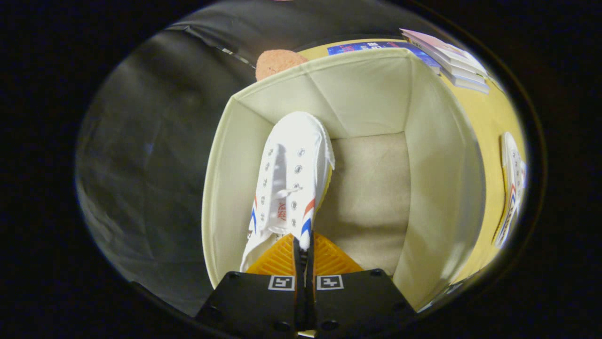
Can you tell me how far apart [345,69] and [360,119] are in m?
0.095

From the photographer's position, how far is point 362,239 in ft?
0.689

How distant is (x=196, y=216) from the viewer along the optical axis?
388 millimetres

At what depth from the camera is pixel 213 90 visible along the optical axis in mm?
406

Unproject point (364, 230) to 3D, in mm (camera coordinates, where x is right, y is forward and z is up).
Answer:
(93, 212, -98)

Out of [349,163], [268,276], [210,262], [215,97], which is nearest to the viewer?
[268,276]

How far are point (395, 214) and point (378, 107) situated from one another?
171 mm

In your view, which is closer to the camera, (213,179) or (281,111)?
(213,179)

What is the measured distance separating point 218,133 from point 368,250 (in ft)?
0.898

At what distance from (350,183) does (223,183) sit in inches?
7.23

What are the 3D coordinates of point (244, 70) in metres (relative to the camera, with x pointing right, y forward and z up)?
(-0.267, 0.491, 0.537)

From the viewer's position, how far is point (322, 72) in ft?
0.349

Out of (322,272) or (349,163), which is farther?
(349,163)

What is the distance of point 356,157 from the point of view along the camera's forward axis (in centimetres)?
24.0

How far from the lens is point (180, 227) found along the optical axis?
336mm

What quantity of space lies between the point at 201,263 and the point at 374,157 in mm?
614

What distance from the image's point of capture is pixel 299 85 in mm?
127

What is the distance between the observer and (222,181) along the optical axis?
0.145 m

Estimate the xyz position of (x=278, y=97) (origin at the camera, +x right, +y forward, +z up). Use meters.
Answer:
(-0.029, 0.145, 0.097)

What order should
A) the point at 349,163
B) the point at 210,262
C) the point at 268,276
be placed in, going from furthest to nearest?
the point at 349,163 → the point at 210,262 → the point at 268,276

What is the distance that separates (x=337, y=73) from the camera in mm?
105

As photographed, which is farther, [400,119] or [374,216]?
[374,216]

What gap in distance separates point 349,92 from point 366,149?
12.5 centimetres
